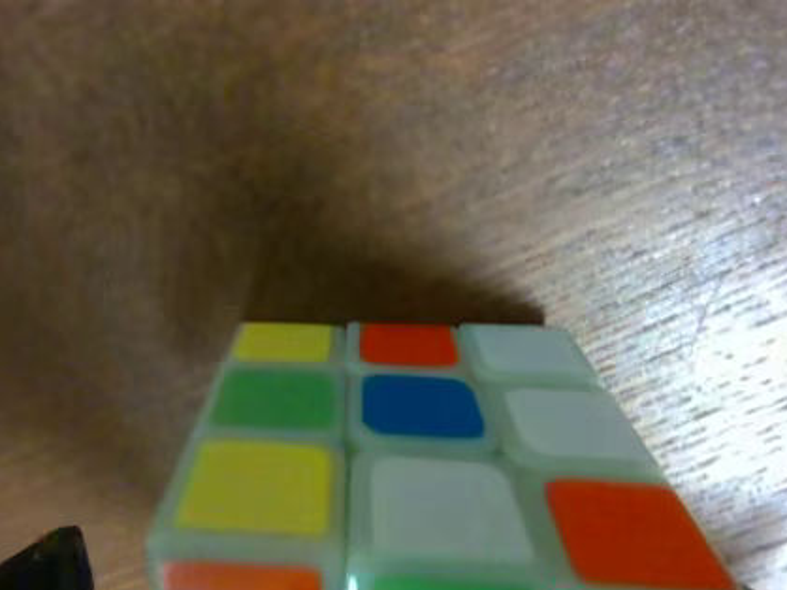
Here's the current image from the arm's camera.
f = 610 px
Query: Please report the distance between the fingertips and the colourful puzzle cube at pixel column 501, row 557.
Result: 0.044 meters.
